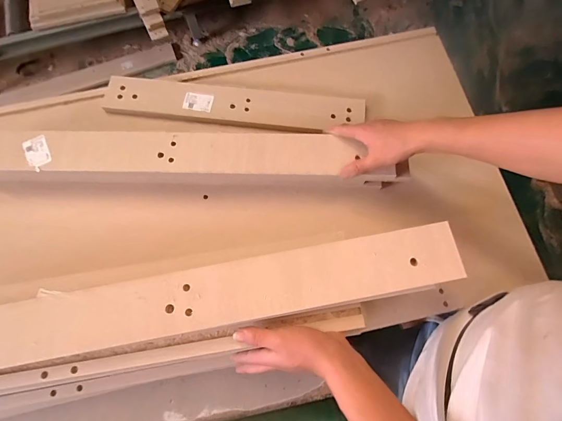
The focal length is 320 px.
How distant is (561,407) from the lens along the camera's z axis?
0.24 meters

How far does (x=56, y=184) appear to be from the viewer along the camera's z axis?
24.49 inches

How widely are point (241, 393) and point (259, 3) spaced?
180.8 centimetres

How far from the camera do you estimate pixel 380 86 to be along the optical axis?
718 millimetres

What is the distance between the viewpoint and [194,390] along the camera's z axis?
541 mm

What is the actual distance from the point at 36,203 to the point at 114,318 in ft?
1.19

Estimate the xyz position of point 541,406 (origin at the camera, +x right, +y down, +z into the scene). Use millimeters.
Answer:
(206, 154, 248)

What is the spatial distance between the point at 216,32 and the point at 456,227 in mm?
1735

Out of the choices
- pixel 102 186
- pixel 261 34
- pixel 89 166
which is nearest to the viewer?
pixel 89 166

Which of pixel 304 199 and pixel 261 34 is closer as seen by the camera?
pixel 304 199

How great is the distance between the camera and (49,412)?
0.53m

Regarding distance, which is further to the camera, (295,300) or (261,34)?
(261,34)

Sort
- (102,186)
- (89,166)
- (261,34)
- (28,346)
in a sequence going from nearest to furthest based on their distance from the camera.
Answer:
(28,346) → (89,166) → (102,186) → (261,34)

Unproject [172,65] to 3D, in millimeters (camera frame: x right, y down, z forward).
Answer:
(-583, -780, 1699)

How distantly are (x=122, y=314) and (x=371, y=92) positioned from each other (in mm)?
654

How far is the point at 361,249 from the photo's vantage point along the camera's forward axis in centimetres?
43.7

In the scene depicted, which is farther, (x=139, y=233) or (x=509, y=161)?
(x=139, y=233)

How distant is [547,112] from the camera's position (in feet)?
1.26

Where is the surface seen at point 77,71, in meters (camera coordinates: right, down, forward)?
(-1.025, -0.699, 1.587)

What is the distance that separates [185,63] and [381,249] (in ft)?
5.51

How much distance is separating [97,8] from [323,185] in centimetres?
154.6

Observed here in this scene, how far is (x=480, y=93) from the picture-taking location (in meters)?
1.69

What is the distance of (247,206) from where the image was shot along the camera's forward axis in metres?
0.61
